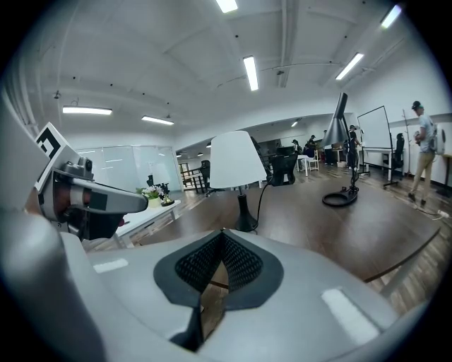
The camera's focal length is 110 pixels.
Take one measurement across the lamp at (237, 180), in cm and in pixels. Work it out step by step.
Physical span ~ 15.1 cm
Edge pixels: (209, 180), (255, 181)
Span in the image = sqrt((255 - 209)**2 + (181 - 180)**2) = 46 px
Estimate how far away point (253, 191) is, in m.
0.810
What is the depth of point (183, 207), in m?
2.693
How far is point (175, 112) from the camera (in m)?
3.513
